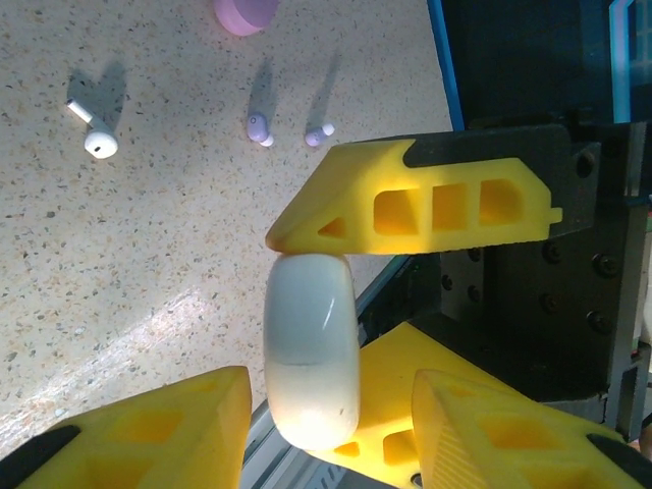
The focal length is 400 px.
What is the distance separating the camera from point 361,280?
411 millimetres

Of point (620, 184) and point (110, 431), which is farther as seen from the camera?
point (620, 184)

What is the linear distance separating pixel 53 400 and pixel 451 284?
0.20 m

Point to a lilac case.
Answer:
(245, 12)

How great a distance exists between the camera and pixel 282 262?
0.288 feet

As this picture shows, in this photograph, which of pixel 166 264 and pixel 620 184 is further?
pixel 166 264

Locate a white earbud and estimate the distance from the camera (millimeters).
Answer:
(94, 132), 208 millimeters

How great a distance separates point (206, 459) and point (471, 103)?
686mm

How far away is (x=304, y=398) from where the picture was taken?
7.7 cm

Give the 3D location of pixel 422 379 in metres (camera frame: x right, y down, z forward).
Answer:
(0.020, 0.028, 0.082)

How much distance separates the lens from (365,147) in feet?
0.29

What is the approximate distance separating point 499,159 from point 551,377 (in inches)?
2.85

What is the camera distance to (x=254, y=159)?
30.4 cm

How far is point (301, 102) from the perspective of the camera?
34.5 cm

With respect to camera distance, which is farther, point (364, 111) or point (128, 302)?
point (364, 111)

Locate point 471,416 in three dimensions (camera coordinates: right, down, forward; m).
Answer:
(0.024, 0.028, 0.065)

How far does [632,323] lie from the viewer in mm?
105

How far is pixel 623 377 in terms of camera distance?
0.11 m

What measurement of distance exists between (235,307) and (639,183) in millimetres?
245
